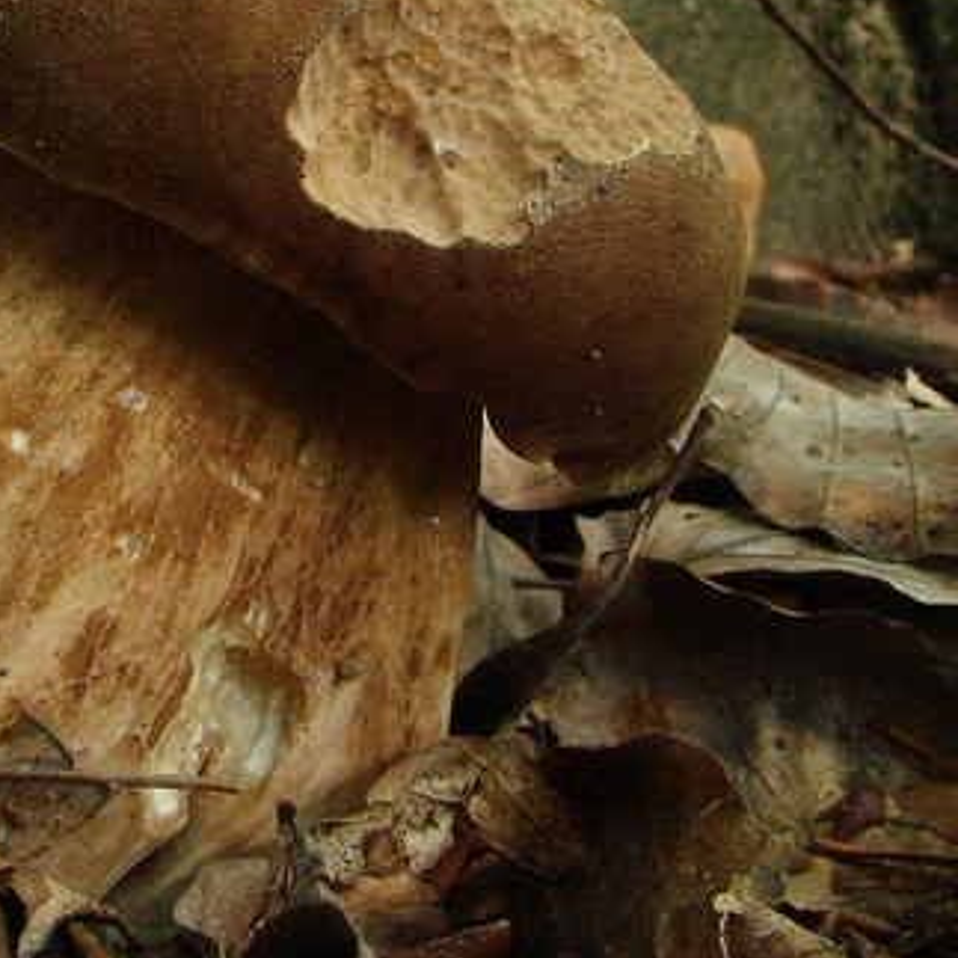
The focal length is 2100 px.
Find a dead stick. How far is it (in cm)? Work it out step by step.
Pixel: (618, 570)
Endpoints: (505, 737), (713, 413)
Apparent span = sqrt((713 - 505)^2 + (737 - 413)^2) = 385 px
True span: about 4.8 cm
Depth = focal length * true span / apparent span = 2100 * 4.8 / 385 = 26.2 cm
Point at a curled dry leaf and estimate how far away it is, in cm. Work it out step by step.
Pixel: (455, 814)
Endpoints: (312, 831), (565, 805)
Apparent span = sqrt((565 - 312)^2 + (831 - 805)^2) = 254 px
True span: about 2.8 cm
Depth = focal length * true span / apparent span = 2100 * 2.8 / 254 = 23.1 cm
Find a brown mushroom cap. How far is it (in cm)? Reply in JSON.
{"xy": [312, 96], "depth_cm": 21.4}
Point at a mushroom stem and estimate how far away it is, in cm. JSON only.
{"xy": [72, 526], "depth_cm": 22.4}
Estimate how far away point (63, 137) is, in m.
0.217
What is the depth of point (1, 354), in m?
0.232
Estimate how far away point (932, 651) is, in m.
0.264
